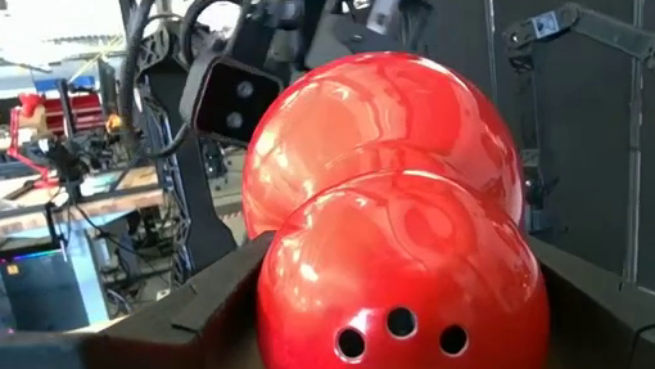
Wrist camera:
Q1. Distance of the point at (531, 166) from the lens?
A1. 74.2 centimetres.

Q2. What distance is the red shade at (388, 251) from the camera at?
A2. 6.8 centimetres.

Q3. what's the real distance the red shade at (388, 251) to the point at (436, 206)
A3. 1.3 centimetres.

